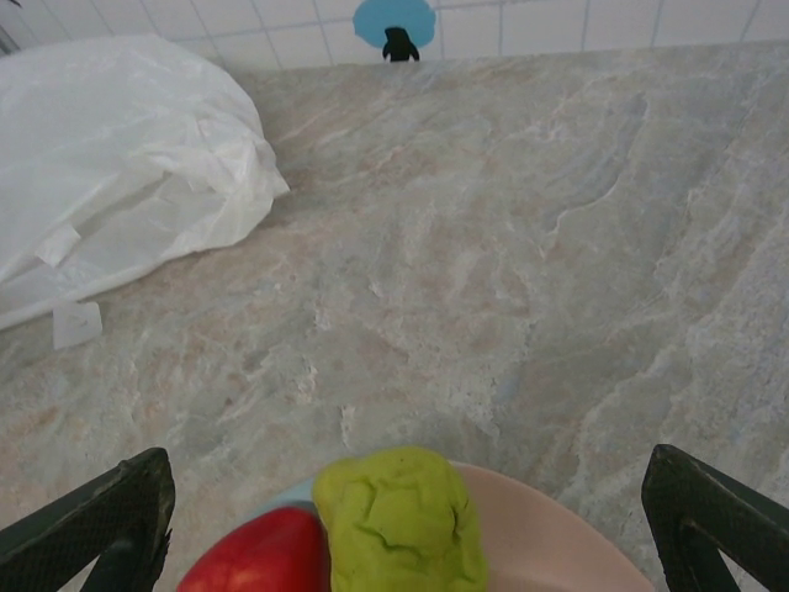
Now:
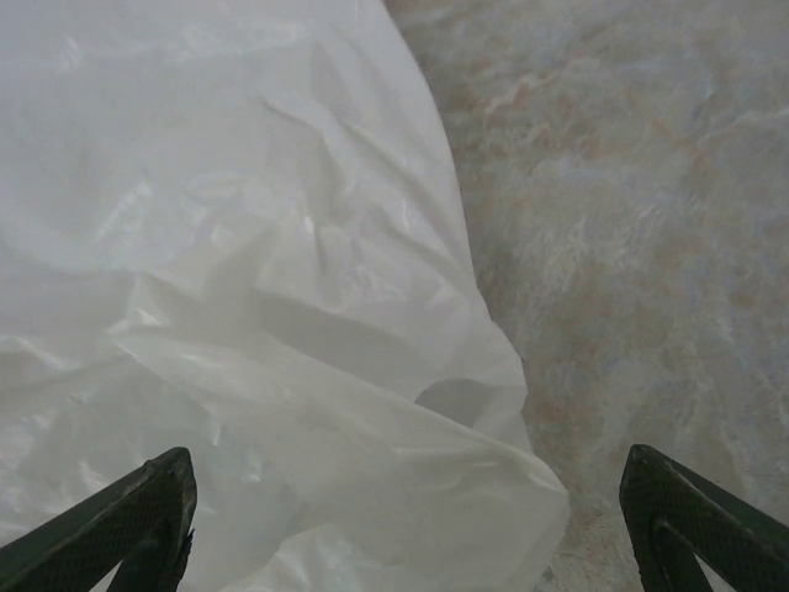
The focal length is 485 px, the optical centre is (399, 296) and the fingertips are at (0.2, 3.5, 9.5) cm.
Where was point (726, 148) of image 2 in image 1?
[501, 152]
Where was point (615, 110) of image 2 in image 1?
[443, 149]
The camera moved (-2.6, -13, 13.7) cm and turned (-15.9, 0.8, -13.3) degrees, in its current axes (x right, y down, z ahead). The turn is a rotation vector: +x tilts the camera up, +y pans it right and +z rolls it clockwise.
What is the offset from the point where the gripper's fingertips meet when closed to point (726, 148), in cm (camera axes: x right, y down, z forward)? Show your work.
Match in image 1: (501, 152)
Lens distortion: small
With the camera's turn undone = (501, 152) rotated by (15.9, -0.8, 13.3) degrees = (557, 22)
Shift in x = 557 - 726 = -169 px
Pixels from centre = 557 - 399 = 158 px
Depth = (focal length × move right - pixels from centre × move ahead) / shift = (485 × (-2.6) - 158 × 13.7) / (-169) = (-1261 - 2164.6) / (-169) = -3425.6 / (-169) = 20.3 cm
Right of the camera ≈ 14.0 cm
Down from the camera ≈ -6.3 cm
From the fingertips = (right, down, depth) - fingertips = (14.0, -6.3, 20.3) - (0.2, 3.5, 9.5) = (13.8, -9.8, 10.8) cm
Is that point where the fingertips would close? no
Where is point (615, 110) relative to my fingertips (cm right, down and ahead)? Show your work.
Match in image 1: (443, 149)
Lens distortion: small
With the camera's turn undone = (443, 149) rotated by (15.9, -0.8, 13.3) degrees = (495, 2)
Shift in x = 495 - 615 = -120 px
Pixels from centre = 495 - 399 = 96 px
Depth = (focal length × move right - pixels from centre × move ahead) / shift = (485 × (-2.6) - 96 × 13.7) / (-120) = (-1261 - 1315.2) / (-120) = -2576.2 / (-120) = 21.5 cm
Right of the camera ≈ 9.7 cm
Down from the camera ≈ -8.4 cm
From the fingertips = (right, down, depth) - fingertips = (9.7, -8.4, 21.5) - (0.2, 3.5, 9.5) = (9.5, -11.9, 12.0) cm
Is that point where the fingertips would close? no
